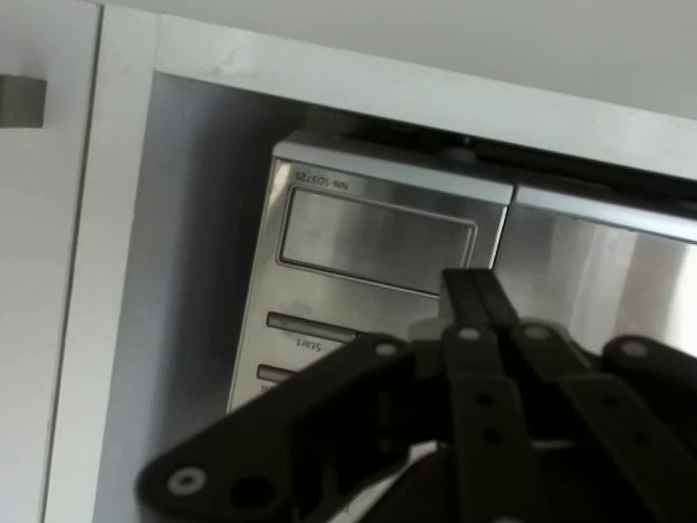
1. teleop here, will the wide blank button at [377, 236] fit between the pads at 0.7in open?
No.
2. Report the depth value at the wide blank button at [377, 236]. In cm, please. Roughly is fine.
Maybe 21cm.
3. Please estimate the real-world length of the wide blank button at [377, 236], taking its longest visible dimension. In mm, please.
I'd put the wide blank button at [377, 236] at 65mm.
